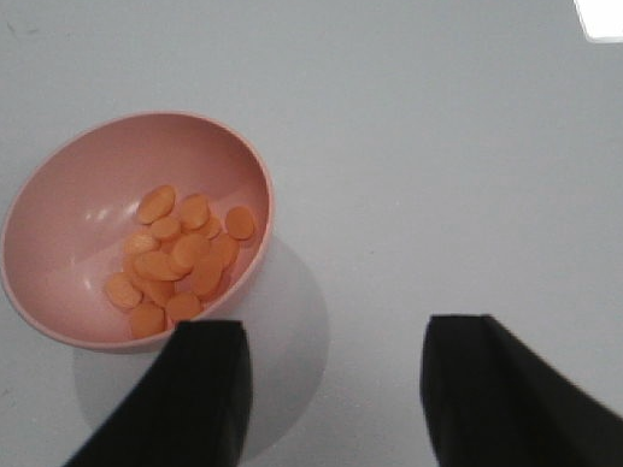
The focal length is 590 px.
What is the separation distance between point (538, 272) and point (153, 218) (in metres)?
0.221

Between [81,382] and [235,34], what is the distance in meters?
0.266

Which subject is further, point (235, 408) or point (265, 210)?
point (265, 210)

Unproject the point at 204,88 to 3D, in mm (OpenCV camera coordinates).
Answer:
(-76, -103, 416)

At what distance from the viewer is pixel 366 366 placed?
0.306 m

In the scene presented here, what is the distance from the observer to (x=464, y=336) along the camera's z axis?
10.5cm

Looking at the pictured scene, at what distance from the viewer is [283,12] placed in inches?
17.65

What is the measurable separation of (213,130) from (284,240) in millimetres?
75

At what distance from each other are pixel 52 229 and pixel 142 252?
0.048m

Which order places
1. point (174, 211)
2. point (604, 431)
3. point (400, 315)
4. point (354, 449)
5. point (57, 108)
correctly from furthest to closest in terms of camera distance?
point (57, 108) → point (174, 211) → point (400, 315) → point (354, 449) → point (604, 431)

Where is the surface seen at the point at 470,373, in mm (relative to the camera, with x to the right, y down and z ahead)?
(26, 23, 96)

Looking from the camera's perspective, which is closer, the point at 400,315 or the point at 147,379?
the point at 147,379

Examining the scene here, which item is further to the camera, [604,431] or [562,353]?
[562,353]

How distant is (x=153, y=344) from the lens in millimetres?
273

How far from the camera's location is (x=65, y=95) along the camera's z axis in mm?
427

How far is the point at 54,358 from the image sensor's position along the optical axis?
1.077ft

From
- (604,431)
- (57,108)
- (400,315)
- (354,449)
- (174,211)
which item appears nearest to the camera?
(604,431)

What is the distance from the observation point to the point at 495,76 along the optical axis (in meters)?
0.394

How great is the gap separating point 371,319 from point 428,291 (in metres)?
0.035

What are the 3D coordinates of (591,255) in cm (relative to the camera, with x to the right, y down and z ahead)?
(15.4, 1.2, 32.4)

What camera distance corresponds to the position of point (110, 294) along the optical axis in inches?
13.03

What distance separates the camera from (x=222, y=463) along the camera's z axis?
3.22 inches

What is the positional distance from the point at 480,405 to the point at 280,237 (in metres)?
0.263
